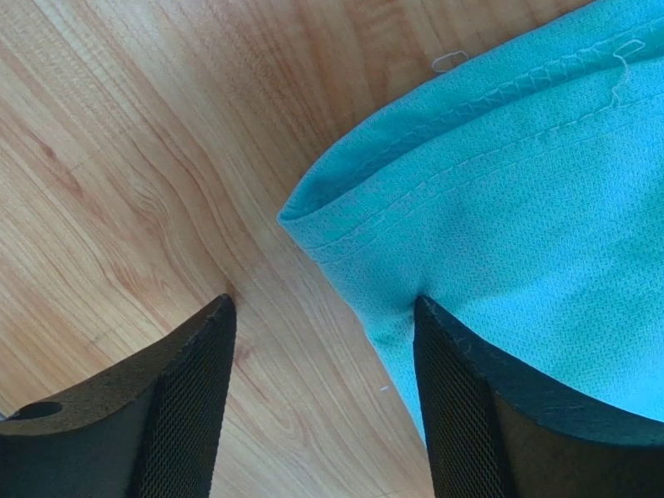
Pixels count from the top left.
[request] Report the depth value at the spot at pixel (662, 162).
(A) 6.3 centimetres
(B) 3.2 centimetres
(C) 24.2 centimetres
(D) 12.3 centimetres
[reply] D
[request] So how far away from us is the spot at pixel (384, 359) in this picture?
(A) 8.6 centimetres
(B) 16.2 centimetres
[reply] B
[request] Estimate the distance between the camera and the spot at pixel (526, 13).
(A) 10.7 centimetres
(B) 19.0 centimetres
[reply] A
[request] Is it the spot at pixel (605, 360) or the spot at pixel (583, 1) that's farther from the camera?
(A) the spot at pixel (605, 360)
(B) the spot at pixel (583, 1)
[reply] A
[request] Which one's nearer, the spot at pixel (113, 497) or the spot at pixel (310, 245)?
(A) the spot at pixel (310, 245)
(B) the spot at pixel (113, 497)
[reply] B
[request] What's the length of the vector from the spot at pixel (526, 13) to the spot at pixel (113, 497)?
(A) 41.7 centimetres
(B) 21.4 centimetres
(C) 10.9 centimetres
[reply] C
[request] Straight-line distance, the spot at pixel (662, 162) to the spot at pixel (384, 359)?
(A) 35.0 centimetres
(B) 8.9 centimetres
(C) 17.6 centimetres
[reply] B
